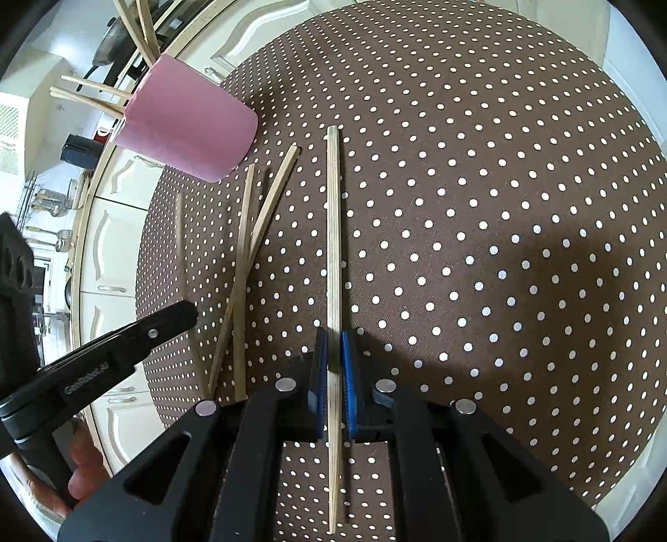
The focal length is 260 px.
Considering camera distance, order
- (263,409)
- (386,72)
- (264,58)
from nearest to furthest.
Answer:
1. (263,409)
2. (386,72)
3. (264,58)

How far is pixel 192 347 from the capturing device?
219 mm

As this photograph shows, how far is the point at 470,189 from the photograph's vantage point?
11.5 centimetres

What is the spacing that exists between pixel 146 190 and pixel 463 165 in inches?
46.46

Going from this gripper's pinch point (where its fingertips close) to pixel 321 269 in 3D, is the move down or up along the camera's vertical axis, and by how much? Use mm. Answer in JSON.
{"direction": "up", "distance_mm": 38}

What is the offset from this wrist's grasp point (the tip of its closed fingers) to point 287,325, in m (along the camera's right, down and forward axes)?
(-0.030, -0.002, 0.032)

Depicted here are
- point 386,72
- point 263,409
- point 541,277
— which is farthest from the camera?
point 386,72

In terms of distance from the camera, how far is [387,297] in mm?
133

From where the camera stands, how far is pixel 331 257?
14.1 cm

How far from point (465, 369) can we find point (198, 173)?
9.73 inches

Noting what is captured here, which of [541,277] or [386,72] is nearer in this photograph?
[541,277]

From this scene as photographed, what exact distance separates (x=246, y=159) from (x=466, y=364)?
8.85 inches

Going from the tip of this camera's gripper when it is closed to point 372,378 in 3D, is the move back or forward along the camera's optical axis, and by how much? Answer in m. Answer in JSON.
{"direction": "back", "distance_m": 0.049}

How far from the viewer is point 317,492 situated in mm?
137

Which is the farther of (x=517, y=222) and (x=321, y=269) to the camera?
(x=321, y=269)

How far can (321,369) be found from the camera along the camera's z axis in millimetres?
87

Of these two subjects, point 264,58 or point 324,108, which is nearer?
point 324,108

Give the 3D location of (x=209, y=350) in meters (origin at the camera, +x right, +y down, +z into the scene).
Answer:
(-0.110, 0.070, 0.203)

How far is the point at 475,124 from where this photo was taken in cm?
11.3

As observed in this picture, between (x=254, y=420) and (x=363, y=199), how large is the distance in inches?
4.94

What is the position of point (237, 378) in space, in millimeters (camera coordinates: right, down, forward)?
(-71, 81, 172)

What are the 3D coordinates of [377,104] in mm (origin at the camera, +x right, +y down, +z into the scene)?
(31, -114, 146)

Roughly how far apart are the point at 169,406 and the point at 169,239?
0.212 metres

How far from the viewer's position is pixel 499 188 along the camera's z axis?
10.7 centimetres

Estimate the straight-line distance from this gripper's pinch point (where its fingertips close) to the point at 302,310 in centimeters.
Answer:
3.7

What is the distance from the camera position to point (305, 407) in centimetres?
6.8

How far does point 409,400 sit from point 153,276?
34.5 cm
